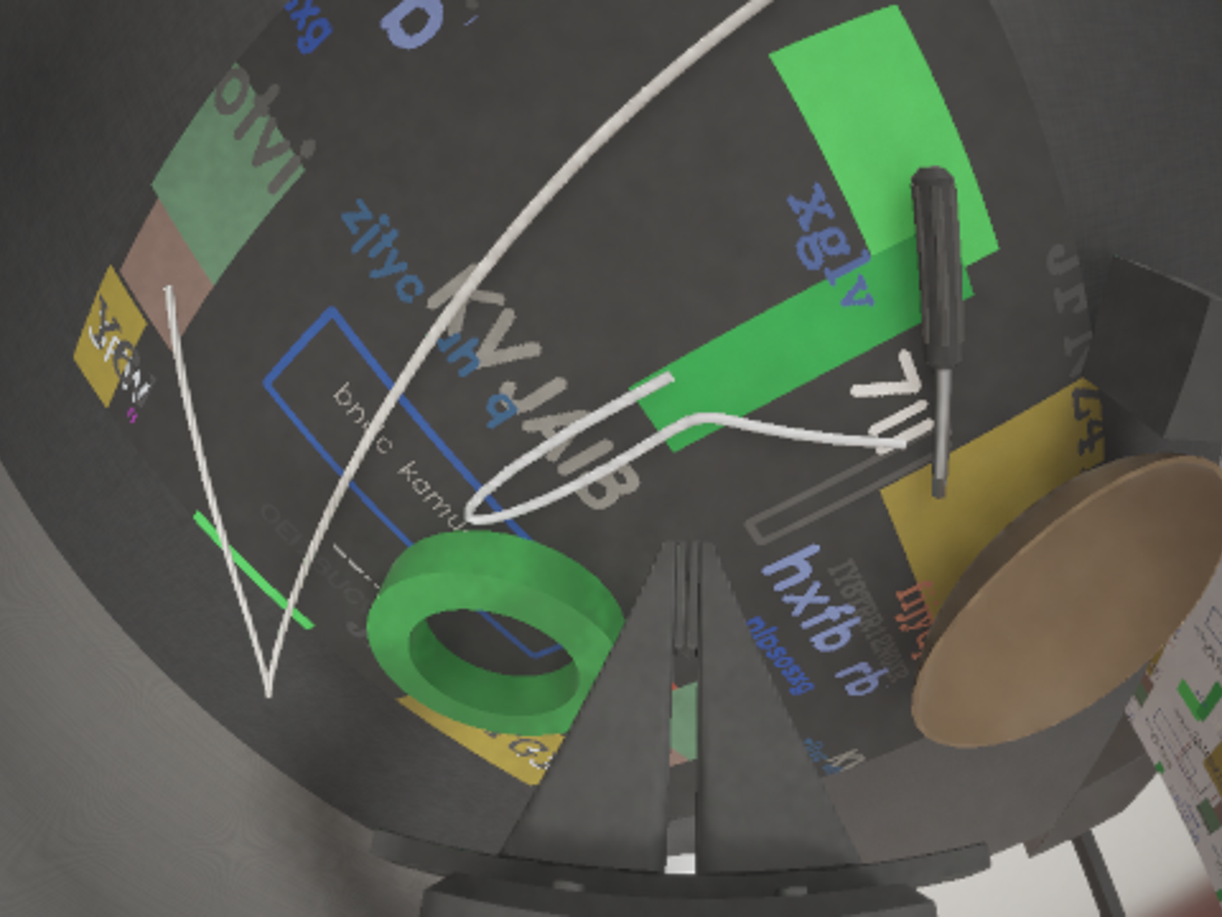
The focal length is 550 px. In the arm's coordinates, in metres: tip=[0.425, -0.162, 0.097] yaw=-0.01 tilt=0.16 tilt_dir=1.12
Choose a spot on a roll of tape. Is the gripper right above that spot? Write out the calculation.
Roll of tape: pixel (500, 587)
Where the gripper would land: (680, 452)
Gap right in the picture ~ -0.066 m
Gap up in the picture ~ -0.042 m
Picture right, in the arm's axes = (cos(yaw), sin(yaw)) = (cos(-0.01), sin(-0.01)) = (1.000, -0.010)
Picture up, in the arm's axes = (-sin(yaw), cos(yaw)) = (0.010, 1.000)
Move = gap right * picture right + gap up * picture up = -0.066 * (1.000, -0.010) + (-0.042) * (0.010, 1.000) = (-0.066, -0.041) m
Target = tip + move = (0.425, -0.162) + (-0.066, -0.041) = (0.359, -0.203) m
Distance to move = sqrt((-0.066)**2 + (-0.041)**2) = 0.078 m
Lined up (within 0.02 m)? 0.078 >= 0.02, so no
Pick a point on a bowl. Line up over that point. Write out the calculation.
Bowl: pixel (1073, 599)
Where the gripper would land: (680, 452)
Gap right in the picture ~ 0.219 m
Gap up in the picture ~ -0.097 m
Picture right, in the arm's axes = (cos(yaw), sin(yaw)) = (cos(-0.01), sin(-0.01)) = (1.000, -0.010)
Picture up, in the arm's axes = (-sin(yaw), cos(yaw)) = (0.010, 1.000)
Move = gap right * picture right + gap up * picture up = 0.219 * (1.000, -0.010) + (-0.097) * (0.010, 1.000) = (0.218, -0.099) m
Target = tip + move = (0.425, -0.162) + (0.218, -0.099) = (0.643, -0.261) m
Distance to move = sqrt(0.218**2 + (-0.099)**2) = 0.239 m
Lined up before moving (within 0.02 m)? 0.239 >= 0.02, so no
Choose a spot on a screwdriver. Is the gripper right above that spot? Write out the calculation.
Screwdriver: pixel (940, 299)
Where the gripper would land: (680, 452)
Gap right in the picture ~ 0.076 m
Gap up in the picture ~ 0.060 m
Picture right, in the arm's axes = (cos(yaw), sin(yaw)) = (cos(-0.01), sin(-0.01)) = (1.000, -0.010)
Picture up, in the arm's axes = (-sin(yaw), cos(yaw)) = (0.010, 1.000)
Move = gap right * picture right + gap up * picture up = 0.076 * (1.000, -0.010) + 0.060 * (0.010, 1.000) = (0.077, 0.059) m
Target = tip + move = (0.425, -0.162) + (0.077, 0.059) = (0.502, -0.103) m
Distance to move = sqrt(0.077**2 + 0.059**2) = 0.097 m
Lined up (within 0.02 m)? 0.097 >= 0.02, so no
